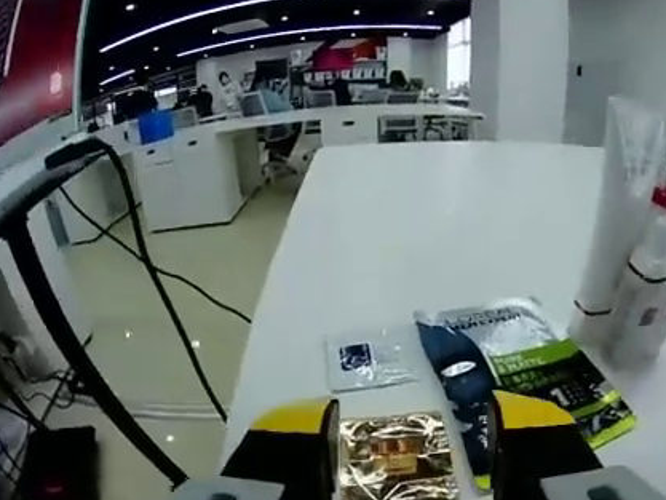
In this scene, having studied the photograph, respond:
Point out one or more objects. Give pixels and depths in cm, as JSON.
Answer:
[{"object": "sachets", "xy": [535, 376], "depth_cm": 18.9}]

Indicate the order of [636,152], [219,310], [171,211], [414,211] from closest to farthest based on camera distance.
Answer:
[636,152]
[414,211]
[219,310]
[171,211]

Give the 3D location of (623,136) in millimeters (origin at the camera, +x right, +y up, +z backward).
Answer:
(172, 71, -139)

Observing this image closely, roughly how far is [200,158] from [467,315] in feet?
7.941

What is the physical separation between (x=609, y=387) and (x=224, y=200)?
2.539m

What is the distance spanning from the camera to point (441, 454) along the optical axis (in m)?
0.158

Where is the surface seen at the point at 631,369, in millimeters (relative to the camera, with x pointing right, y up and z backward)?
(210, -92, -161)

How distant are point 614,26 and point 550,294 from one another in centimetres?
349.2

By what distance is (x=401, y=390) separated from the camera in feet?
0.679

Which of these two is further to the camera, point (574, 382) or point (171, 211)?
point (171, 211)

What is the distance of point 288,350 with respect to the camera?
0.840 ft

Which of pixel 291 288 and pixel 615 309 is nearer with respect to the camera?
pixel 615 309

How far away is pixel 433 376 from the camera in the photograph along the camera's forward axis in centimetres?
21.2

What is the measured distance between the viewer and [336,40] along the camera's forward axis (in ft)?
15.604

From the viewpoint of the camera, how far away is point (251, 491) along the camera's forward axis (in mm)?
60

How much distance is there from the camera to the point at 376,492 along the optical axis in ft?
0.471

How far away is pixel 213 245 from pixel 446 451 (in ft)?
7.424

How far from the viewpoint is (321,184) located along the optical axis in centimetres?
64.0
